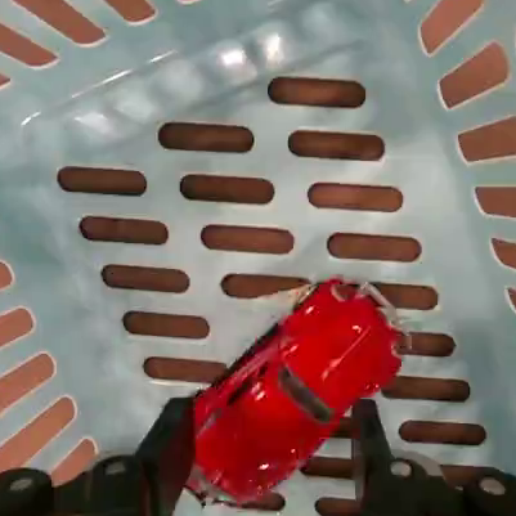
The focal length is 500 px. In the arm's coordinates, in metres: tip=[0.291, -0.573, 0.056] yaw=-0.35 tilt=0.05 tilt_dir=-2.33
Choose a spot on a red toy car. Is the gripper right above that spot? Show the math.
Red toy car: at (299, 384)
Where the gripper would land: (278, 399)
Gap right in the picture ≈ 0.007 m
Gap up in the picture ≈ 0.005 m
Picture right, in the arm's axes = (cos(yaw), sin(yaw)) = (cos(-0.35), sin(-0.35)) = (0.939, -0.343)
Picture up, in the arm's axes = (-sin(yaw), cos(yaw)) = (0.343, 0.939)
Move = gap right · picture right + gap up · picture up = 0.007 · (0.939, -0.343) + 0.005 · (0.343, 0.939) = (0.008, 0.002) m
New position = tip + move = (0.291, -0.573) + (0.008, 0.002) = (0.299, -0.571) m
Distance to move = √(0.008² + 0.002²) = 0.008 m
Lined up (within 0.02 m)? 0.008 < 0.02, so yes
